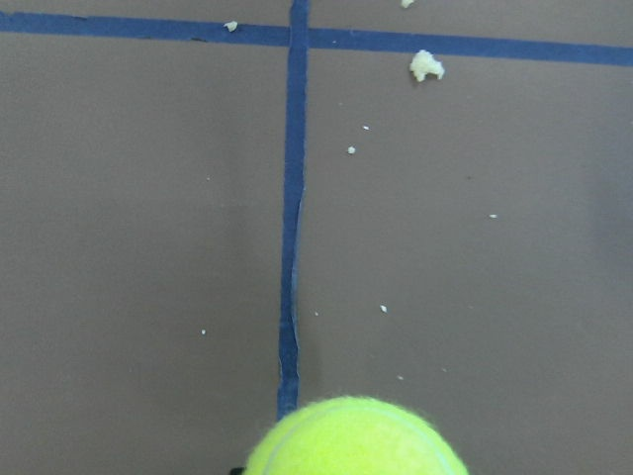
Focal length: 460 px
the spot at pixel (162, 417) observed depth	20.7 cm
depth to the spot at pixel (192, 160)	21.5 cm
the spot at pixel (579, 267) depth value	22.5 cm
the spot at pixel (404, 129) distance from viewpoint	22.3 cm
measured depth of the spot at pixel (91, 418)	20.5 cm
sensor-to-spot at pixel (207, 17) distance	21.9 cm
